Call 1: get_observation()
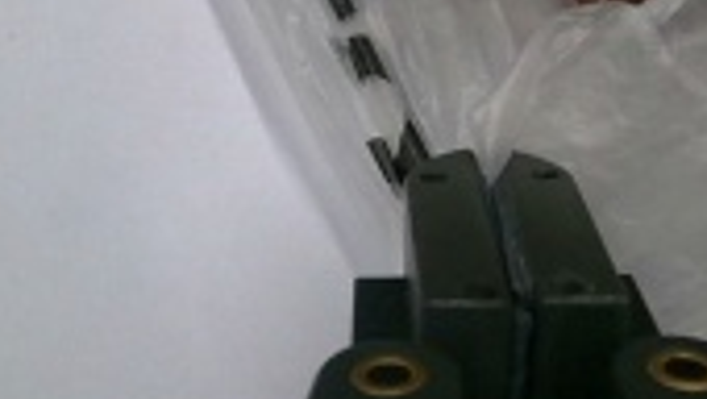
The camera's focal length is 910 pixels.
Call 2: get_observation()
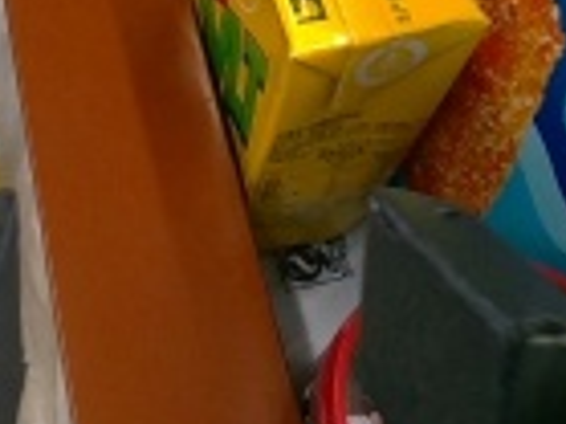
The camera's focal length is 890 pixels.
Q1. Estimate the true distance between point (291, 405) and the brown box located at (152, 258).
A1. Approximately 0.044 meters.

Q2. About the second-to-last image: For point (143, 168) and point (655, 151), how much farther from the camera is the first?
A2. by 0.035 meters

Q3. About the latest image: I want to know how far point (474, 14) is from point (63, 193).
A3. Roughly 0.097 meters in a straight line.

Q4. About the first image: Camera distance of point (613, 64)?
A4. Roughly 0.110 meters.

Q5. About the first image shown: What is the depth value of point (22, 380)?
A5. About 0.130 meters from the camera.

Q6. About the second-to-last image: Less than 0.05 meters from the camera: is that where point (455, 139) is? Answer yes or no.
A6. no

